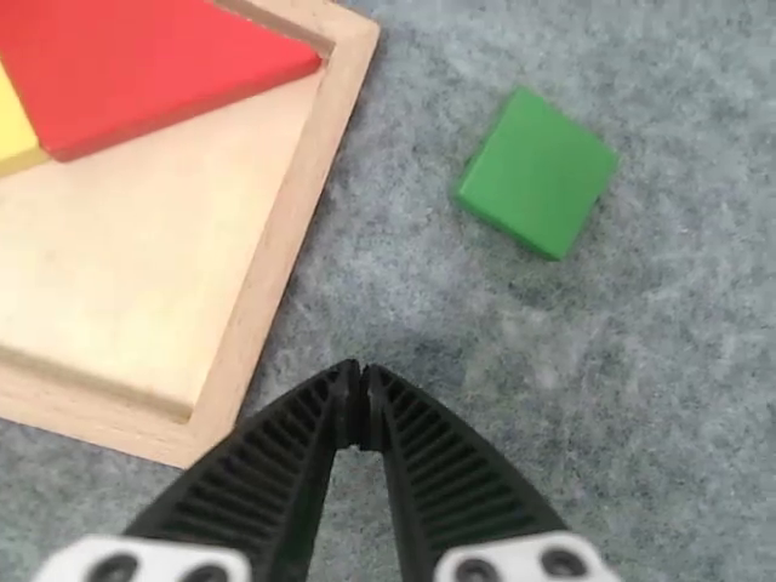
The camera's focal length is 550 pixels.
Jaw opening for the green square seen at (536, 173) in meters? Number only. 0.036
